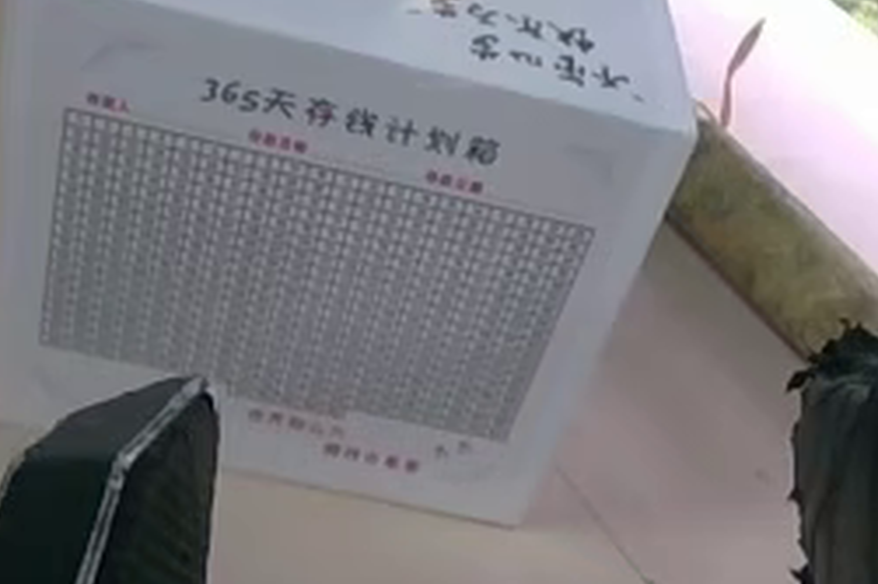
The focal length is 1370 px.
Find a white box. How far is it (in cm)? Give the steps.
Position in the image: (344, 166)
Opposite edges: (5, 92), (655, 230)
Size in pixels = √((655 - 5)² + (230 - 92)²) = 664 px
Real size ≈ 18.6 cm
Depth = focal length · real size / size in pixels = 1370 · 18.6 / 664 = 38.4 cm
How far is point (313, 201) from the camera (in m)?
0.388
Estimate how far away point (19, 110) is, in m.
0.371
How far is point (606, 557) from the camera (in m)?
0.451
